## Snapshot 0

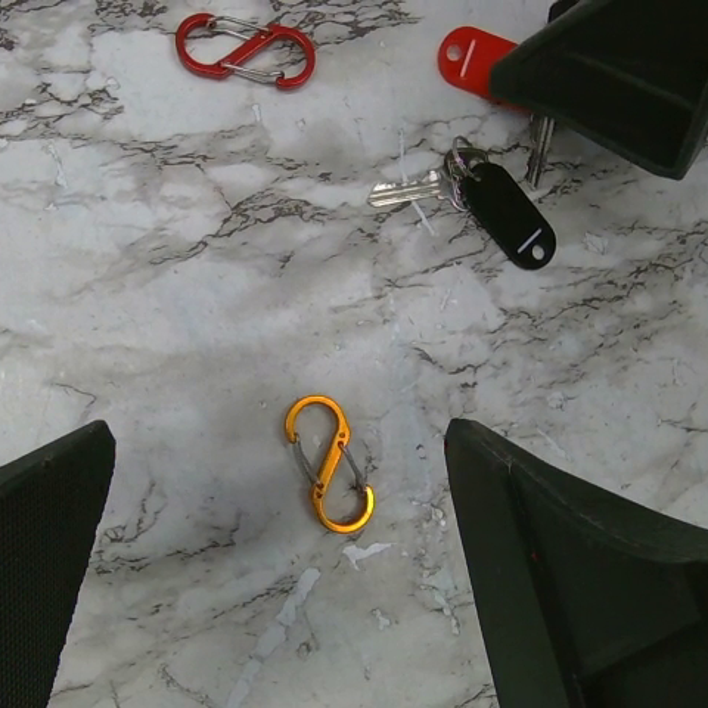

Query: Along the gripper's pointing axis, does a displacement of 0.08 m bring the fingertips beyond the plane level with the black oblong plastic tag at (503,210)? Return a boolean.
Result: False
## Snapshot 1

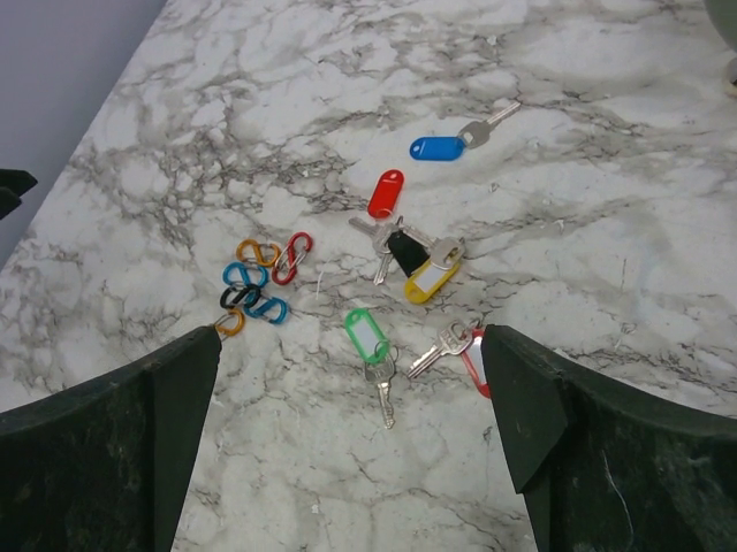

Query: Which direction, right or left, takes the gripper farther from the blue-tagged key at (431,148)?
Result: Left
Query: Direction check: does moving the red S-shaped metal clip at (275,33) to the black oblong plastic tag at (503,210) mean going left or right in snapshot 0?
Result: Right
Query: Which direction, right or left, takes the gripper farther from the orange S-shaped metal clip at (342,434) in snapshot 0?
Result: Left
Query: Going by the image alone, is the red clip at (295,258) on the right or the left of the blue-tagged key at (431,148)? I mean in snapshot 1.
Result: Left
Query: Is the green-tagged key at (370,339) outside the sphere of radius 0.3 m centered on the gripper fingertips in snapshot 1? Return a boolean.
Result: False
